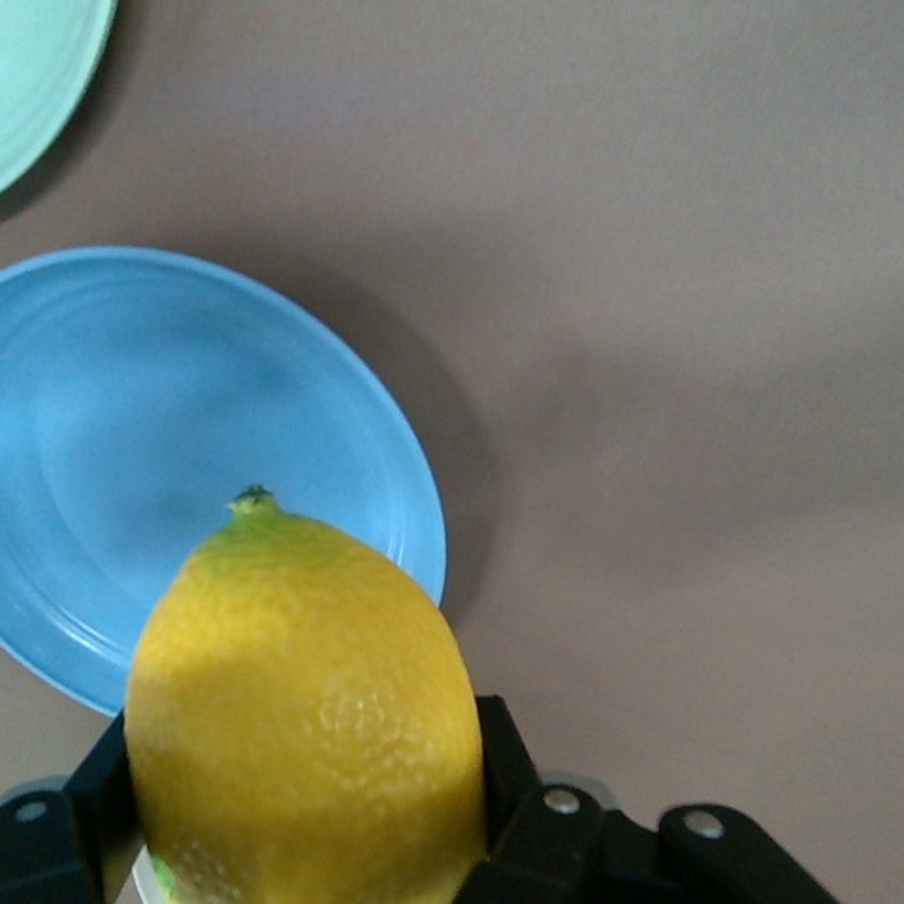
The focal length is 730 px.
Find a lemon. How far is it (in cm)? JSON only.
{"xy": [300, 720], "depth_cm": 11.1}
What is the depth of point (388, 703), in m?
0.115
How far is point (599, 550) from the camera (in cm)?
25.2
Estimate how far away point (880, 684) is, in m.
0.253
